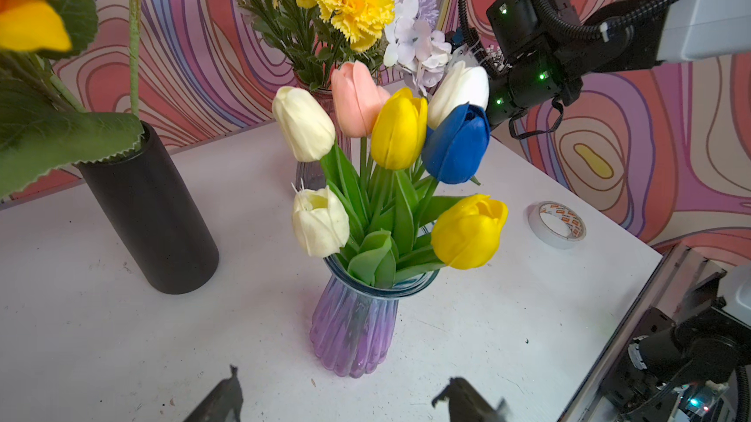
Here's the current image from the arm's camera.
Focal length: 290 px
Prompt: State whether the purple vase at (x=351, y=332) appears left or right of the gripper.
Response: I'd say right.

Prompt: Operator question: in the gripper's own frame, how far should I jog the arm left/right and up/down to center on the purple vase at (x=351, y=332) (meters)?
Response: You'd move 0.011 meters right and 0.131 meters down.

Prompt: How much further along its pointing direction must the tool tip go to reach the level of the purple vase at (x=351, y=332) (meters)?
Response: Still 0.159 meters.

